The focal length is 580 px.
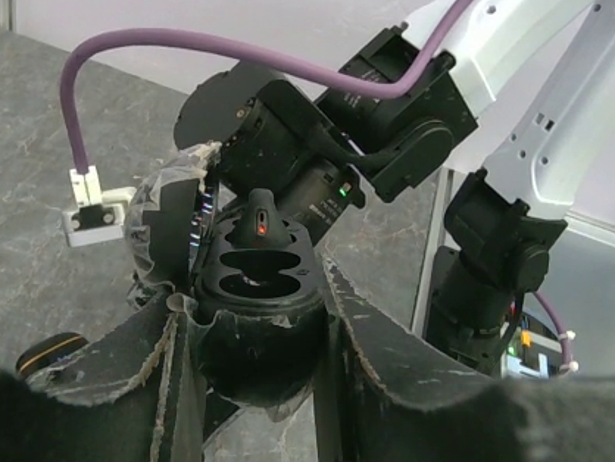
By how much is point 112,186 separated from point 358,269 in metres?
0.27

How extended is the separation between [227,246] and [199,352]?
3.1 cm

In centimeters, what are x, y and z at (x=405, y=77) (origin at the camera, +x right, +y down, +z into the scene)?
(5.1, -8.1, 30.1)

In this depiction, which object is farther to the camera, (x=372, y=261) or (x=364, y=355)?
(x=372, y=261)

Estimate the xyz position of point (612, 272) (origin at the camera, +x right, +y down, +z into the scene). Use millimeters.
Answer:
(365, 49, 718)

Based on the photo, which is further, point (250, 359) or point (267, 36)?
point (267, 36)

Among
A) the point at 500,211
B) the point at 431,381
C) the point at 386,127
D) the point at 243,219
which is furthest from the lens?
the point at 500,211

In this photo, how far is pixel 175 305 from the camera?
10.7 centimetres

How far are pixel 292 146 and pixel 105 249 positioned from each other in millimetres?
285

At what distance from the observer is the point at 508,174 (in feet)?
1.54

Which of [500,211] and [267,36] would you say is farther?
[267,36]

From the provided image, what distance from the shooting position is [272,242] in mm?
132

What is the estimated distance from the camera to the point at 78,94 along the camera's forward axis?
2.421ft

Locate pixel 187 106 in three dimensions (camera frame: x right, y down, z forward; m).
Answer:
(-0.067, -0.069, 0.314)

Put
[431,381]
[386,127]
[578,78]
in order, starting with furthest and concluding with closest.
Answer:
1. [578,78]
2. [386,127]
3. [431,381]

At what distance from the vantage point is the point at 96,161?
62.9 cm

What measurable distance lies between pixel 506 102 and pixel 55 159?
1.848 feet

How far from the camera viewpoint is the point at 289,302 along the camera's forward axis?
0.355 feet

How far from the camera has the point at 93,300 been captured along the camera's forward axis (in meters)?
0.47

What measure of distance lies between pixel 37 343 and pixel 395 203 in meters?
0.45

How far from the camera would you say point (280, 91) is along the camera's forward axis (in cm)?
29.4

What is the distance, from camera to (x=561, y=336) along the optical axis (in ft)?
1.90

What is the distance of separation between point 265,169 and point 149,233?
8.23 inches
